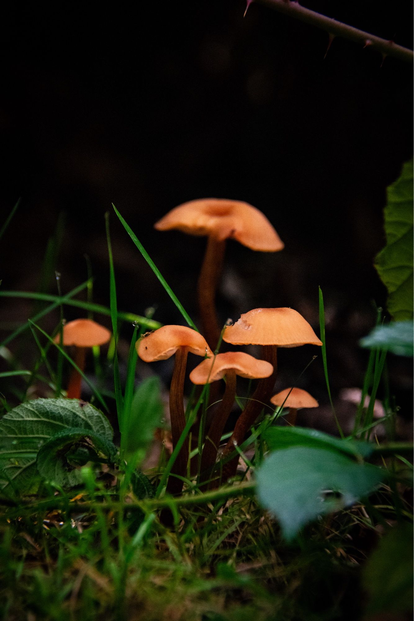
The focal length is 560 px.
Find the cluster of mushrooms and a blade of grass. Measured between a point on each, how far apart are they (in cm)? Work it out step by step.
Cluster of mushrooms: pixel (205, 345), depth ≈ 23.0 cm
Blade of grass: pixel (114, 324), depth ≈ 23.4 cm
Gap across the image ≈ 3.9 cm
Depth gap = 23.4 - 23.0 = 0.4 cm
Total distance = √(gap across the image² + depth gap²) = √(3.9² + 0.4²) = 3.9 cm
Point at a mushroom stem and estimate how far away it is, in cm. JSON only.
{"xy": [178, 419], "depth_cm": 23.7}
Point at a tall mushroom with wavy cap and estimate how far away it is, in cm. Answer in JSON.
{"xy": [270, 340], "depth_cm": 22.1}
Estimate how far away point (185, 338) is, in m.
0.225
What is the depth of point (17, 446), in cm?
22.5
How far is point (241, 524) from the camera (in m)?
0.217
